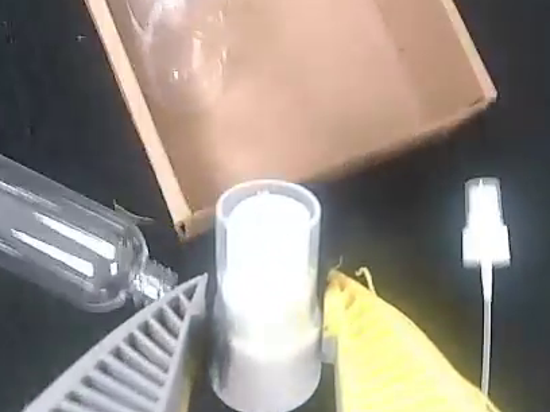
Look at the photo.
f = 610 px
The camera sees the point at (446, 335) at a depth of 31.8cm.
From the camera's viewpoint, the farther of the point at (93, 307) and the point at (417, 194) is the point at (417, 194).
A straight line from the point at (239, 20) to the point at (326, 206) would be 11.8cm long.
Along the camera's viewing axis, the point at (239, 20) is 34.8cm out.
The distance separating the point at (446, 335) and the point at (417, 194) is roughly 7.8cm.
Between the point at (522, 93) and the point at (297, 411), the lens is nearest to the point at (297, 411).
The camera depth at the point at (326, 206) is 32.7cm.
